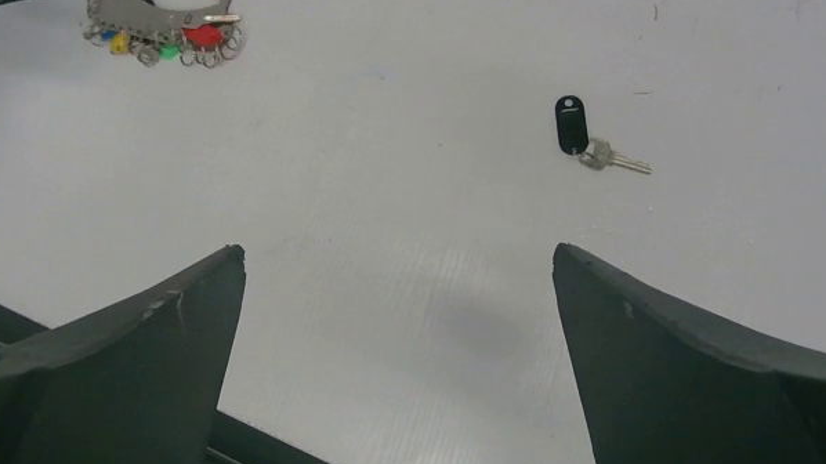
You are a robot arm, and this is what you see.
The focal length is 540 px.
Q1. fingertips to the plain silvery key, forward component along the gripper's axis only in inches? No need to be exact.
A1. around 8 inches

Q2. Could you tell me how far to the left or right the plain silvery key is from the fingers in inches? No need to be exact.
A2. 6 inches right

